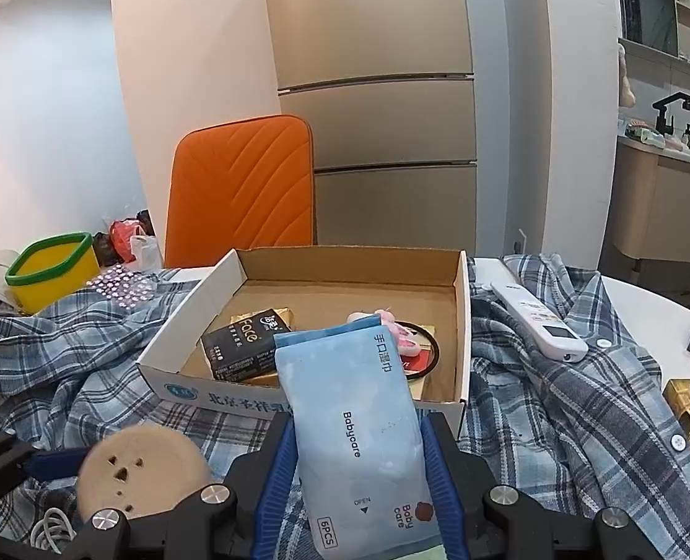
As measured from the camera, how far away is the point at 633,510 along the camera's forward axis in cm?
12.9

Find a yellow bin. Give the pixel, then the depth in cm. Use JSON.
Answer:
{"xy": [50, 272], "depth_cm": 36.9}

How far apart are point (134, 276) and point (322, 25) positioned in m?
0.798

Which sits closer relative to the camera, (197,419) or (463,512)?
(463,512)

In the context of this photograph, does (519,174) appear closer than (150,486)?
No

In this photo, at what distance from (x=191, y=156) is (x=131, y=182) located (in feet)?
9.790

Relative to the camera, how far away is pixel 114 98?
269.3 cm

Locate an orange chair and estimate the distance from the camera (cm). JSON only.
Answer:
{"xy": [242, 185], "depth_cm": 65.0}

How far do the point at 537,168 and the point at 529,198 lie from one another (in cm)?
14.4

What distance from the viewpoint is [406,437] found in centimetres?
10.5

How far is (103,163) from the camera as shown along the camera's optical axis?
2750 millimetres

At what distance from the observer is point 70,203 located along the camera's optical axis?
2.504 metres

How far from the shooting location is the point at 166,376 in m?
0.253

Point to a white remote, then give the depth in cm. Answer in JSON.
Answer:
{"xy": [535, 322], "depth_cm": 26.6}

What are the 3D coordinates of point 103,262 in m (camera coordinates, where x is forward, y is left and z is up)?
(2.644, 1.960, 0.200)

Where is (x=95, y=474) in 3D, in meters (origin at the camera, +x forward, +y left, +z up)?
(0.157, 0.141, -0.103)

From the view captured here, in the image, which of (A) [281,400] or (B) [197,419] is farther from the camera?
(B) [197,419]

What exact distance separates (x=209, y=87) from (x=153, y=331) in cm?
143.3

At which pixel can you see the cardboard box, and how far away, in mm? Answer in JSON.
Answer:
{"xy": [186, 387], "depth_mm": 252}

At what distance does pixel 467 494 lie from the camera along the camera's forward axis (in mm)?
70

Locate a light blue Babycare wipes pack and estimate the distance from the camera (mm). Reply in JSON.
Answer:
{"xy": [360, 439], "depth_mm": 106}

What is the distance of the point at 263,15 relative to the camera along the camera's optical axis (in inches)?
49.15
